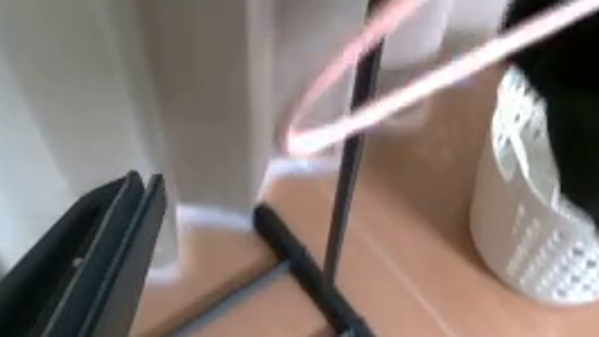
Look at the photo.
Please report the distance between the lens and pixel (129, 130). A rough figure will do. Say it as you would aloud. thirty-seven inches
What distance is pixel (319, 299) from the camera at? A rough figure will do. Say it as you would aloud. fifty inches
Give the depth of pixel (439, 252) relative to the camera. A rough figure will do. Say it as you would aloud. fifty-three inches
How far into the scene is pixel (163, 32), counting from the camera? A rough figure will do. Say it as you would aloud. thirty-eight inches
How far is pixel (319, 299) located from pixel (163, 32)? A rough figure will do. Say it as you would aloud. twenty-one inches
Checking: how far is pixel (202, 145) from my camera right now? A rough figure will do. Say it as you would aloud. forty-six inches
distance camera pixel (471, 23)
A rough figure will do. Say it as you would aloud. fifty-five inches
